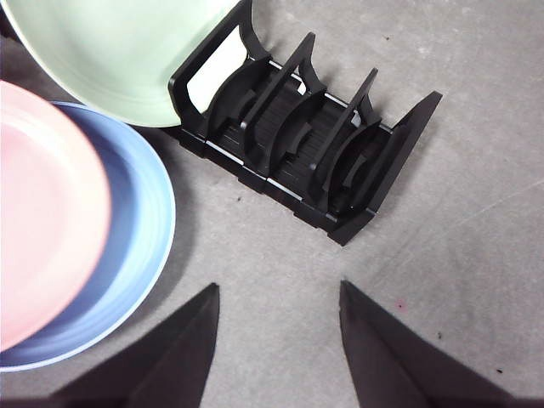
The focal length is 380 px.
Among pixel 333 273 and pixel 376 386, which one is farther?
pixel 333 273

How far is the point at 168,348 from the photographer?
8.2 centimetres

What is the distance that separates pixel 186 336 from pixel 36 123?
283 mm

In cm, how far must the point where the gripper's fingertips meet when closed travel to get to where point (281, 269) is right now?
19.0

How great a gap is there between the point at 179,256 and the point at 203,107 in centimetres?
12.7

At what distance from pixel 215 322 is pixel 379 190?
17.4 cm

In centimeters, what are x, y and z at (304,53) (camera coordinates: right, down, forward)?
(2.1, -11.9, 30.6)

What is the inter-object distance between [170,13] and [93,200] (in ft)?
0.546

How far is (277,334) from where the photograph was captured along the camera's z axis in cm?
29.4

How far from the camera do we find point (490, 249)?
1.108 ft

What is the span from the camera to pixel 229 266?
0.308 metres

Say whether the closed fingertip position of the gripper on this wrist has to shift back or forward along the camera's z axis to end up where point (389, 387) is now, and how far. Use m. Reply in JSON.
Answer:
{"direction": "back", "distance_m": 0.043}

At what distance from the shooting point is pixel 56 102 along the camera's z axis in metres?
0.301

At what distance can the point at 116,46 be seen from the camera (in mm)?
291

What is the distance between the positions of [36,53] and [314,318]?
26.2 cm

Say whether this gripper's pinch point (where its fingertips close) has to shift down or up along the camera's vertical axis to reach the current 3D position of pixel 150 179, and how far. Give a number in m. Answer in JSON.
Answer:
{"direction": "up", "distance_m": 0.048}

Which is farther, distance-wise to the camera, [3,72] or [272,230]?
[3,72]

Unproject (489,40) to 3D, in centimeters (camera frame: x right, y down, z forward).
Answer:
(23.3, -18.0, 42.6)

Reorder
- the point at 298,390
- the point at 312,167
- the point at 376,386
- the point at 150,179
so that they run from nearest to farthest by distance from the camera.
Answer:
the point at 376,386 < the point at 312,167 < the point at 298,390 < the point at 150,179

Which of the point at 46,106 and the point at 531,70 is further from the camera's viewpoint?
the point at 531,70

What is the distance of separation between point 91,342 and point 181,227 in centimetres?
10.4

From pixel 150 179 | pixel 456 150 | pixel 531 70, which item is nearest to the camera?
pixel 150 179

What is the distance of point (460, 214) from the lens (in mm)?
347

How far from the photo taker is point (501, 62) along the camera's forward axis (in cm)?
41.7

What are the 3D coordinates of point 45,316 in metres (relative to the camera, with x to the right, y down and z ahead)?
(-0.160, 0.078, 0.265)

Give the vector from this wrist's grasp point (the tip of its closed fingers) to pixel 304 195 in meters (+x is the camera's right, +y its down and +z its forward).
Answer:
(0.019, -0.036, 0.175)

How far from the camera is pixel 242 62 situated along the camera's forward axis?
34.2 centimetres
